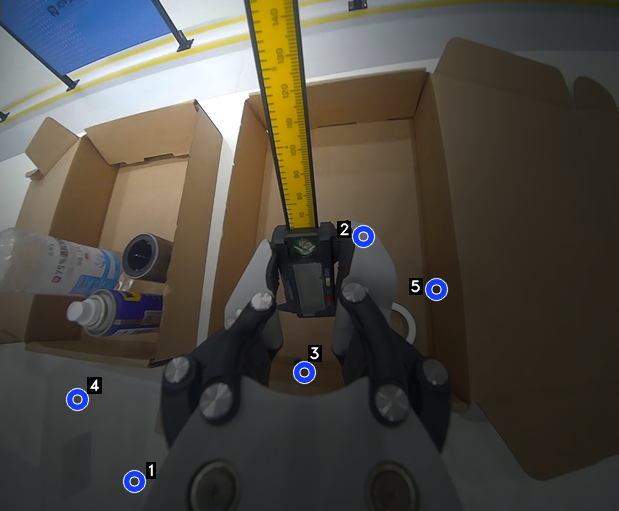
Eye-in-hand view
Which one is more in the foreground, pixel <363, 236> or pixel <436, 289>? pixel <363, 236>
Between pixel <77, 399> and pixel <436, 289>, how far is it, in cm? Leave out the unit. 48.1
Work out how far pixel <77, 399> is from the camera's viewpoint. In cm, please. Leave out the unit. 28.6
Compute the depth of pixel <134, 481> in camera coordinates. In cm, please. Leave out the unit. 24.2
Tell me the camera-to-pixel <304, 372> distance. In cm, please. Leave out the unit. 22.5
